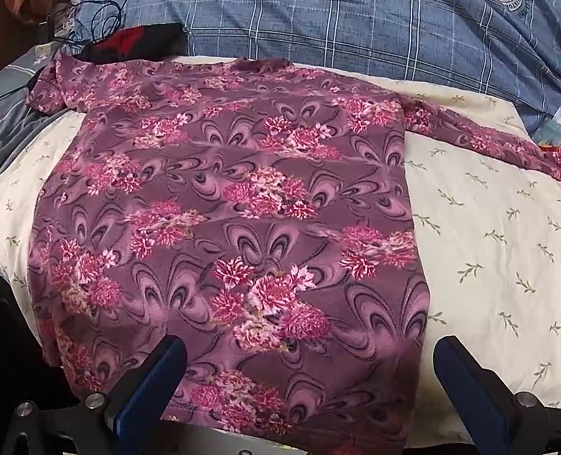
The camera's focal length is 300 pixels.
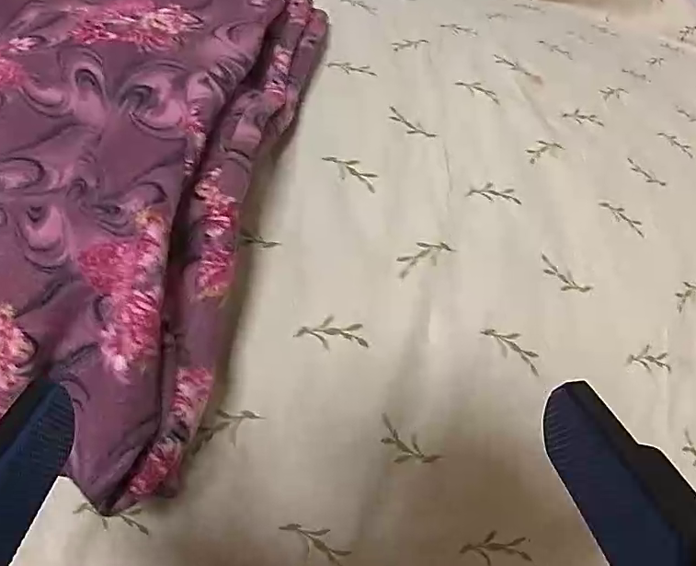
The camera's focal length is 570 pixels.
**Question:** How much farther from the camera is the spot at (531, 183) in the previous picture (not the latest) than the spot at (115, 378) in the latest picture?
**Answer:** 10.0 centimeters.

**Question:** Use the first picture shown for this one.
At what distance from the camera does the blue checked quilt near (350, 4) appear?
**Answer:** Approx. 40.2 centimeters.

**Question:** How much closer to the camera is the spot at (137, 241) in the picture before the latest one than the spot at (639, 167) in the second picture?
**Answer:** 9.6 centimeters.

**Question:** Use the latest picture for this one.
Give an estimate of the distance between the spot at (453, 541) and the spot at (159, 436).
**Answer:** Approx. 10.6 centimeters.

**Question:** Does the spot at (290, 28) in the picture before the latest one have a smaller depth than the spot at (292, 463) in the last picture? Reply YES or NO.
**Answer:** NO.

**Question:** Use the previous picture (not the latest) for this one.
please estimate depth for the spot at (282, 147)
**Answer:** Approx. 26.9 centimeters.

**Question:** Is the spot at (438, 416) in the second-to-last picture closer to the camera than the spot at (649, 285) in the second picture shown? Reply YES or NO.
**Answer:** YES.

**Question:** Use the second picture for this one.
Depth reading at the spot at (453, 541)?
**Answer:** Approx. 18.3 centimeters.

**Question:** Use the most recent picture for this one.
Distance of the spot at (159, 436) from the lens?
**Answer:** Approx. 15.9 centimeters.

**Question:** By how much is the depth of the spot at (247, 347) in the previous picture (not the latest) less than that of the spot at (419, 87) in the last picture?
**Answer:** 12.3 centimeters.

